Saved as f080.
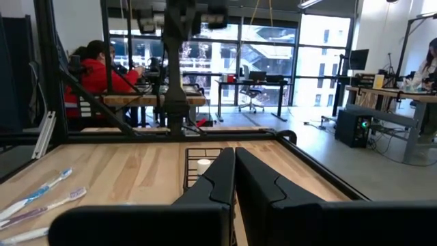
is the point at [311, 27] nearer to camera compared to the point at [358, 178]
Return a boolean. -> False
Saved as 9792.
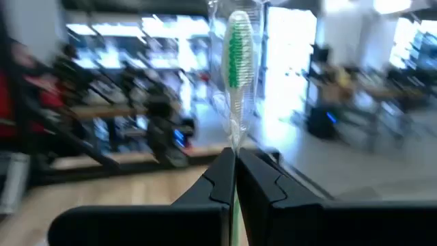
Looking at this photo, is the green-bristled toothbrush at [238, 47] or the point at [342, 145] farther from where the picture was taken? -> The point at [342, 145]
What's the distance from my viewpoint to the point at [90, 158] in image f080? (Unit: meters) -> ~0.60 m
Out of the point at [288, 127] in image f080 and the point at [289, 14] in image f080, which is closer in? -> The point at [288, 127] in image f080
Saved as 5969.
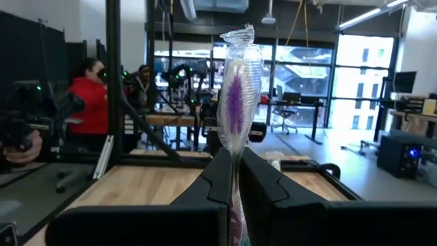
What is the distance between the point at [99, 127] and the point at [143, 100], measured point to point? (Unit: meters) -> ~0.74 m
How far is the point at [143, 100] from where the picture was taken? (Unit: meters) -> ~2.66 m
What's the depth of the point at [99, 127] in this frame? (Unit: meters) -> ~2.01 m
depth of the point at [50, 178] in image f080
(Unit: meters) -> ~0.49 m
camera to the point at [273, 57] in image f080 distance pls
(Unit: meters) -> ~4.68 m
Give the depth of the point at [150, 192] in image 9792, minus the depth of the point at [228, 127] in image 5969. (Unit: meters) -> 0.52 m
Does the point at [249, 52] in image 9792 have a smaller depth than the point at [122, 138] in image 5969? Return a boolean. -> True
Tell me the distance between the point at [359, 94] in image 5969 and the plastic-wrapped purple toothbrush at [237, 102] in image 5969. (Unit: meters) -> ~5.41 m
